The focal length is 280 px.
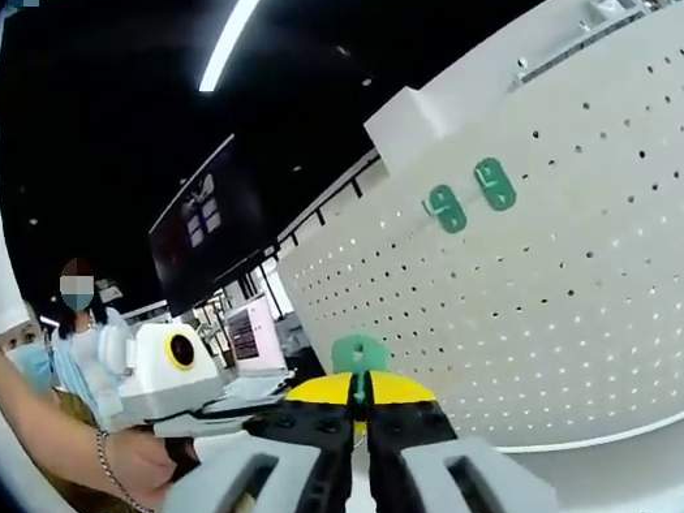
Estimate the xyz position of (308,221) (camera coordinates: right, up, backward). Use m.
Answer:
(-0.620, 0.628, -4.990)

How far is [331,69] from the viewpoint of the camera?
220.7cm

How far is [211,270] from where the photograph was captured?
0.736 metres

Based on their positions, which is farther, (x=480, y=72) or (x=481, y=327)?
(x=480, y=72)

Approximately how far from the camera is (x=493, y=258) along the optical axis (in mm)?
215

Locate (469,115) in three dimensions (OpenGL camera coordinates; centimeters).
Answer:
(125.3, 139.2, -225.0)

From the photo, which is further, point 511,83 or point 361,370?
point 511,83

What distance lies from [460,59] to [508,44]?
22.14 inches

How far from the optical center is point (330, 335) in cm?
43.1

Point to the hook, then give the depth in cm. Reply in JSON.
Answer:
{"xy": [360, 354], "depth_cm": 12.7}

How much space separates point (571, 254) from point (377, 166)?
3.694 meters

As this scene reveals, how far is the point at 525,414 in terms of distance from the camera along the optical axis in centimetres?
21.7

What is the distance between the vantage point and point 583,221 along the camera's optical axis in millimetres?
149

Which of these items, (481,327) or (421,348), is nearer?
(481,327)

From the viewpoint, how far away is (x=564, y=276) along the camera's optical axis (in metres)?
0.170

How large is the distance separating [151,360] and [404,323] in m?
0.264

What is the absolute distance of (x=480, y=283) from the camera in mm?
230

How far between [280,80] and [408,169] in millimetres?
2564
